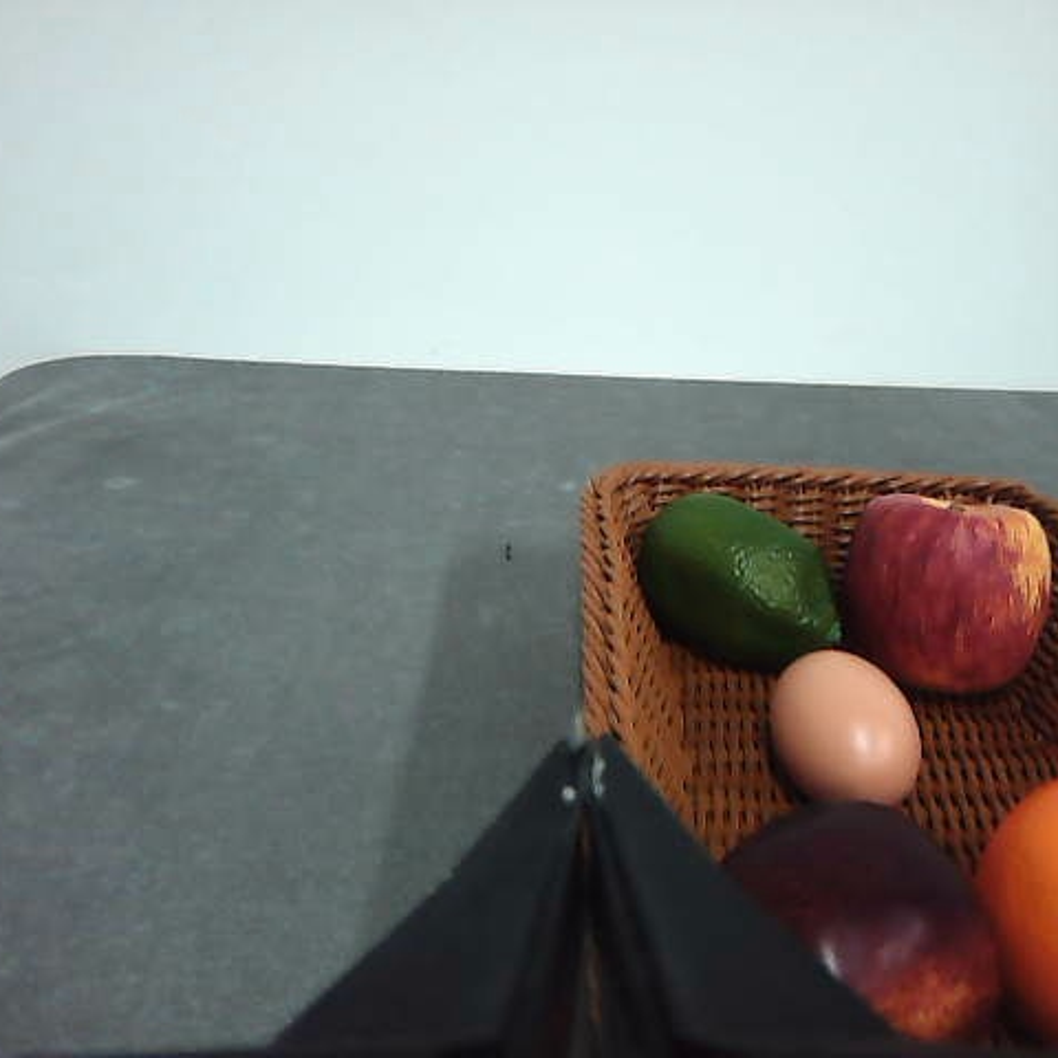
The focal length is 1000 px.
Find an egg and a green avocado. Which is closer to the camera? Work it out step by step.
Egg: at (847, 724), depth ≈ 29.8 cm
Green avocado: at (737, 578), depth ≈ 36.3 cm
Depths: 29.8 < 36.3
Closer to the camera: egg
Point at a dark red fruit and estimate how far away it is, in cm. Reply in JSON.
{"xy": [865, 909], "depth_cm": 20.9}
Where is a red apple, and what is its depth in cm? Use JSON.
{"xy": [946, 587], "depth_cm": 34.3}
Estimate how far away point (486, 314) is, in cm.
72.7
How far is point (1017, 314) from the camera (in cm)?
73.5
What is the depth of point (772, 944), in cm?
8.0
